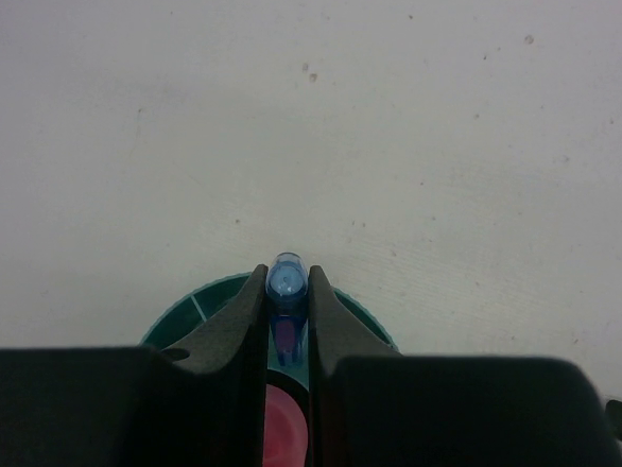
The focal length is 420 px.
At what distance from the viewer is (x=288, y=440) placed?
0.494 ft

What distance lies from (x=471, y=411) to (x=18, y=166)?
0.39 m

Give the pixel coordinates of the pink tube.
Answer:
(282,428)

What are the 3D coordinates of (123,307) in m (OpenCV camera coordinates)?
(-0.138, 0.054, 0.304)

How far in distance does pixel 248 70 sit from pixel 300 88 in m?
0.05

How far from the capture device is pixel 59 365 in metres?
0.04

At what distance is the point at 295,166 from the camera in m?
0.32

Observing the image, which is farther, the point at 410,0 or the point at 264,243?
the point at 410,0

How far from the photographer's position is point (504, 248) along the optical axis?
0.30m

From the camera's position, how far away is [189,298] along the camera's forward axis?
0.21 m

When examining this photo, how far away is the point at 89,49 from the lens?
347 mm

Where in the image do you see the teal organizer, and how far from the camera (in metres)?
(193, 309), 0.216 metres

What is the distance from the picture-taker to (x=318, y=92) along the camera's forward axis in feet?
1.09

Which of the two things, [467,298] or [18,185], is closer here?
[467,298]

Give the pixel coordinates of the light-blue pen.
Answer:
[284, 277]

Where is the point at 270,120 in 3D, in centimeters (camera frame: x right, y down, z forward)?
(-3.3, -9.0, 32.9)

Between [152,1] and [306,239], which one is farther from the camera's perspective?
[152,1]

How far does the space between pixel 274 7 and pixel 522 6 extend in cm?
20.9

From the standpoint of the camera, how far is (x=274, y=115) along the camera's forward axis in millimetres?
330

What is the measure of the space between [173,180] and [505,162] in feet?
0.84
